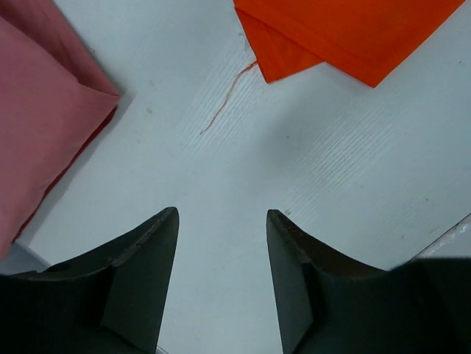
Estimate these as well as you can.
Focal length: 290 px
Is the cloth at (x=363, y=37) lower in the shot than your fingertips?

No

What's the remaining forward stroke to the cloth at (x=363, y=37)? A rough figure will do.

About 18 centimetres

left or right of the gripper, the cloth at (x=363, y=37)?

Right

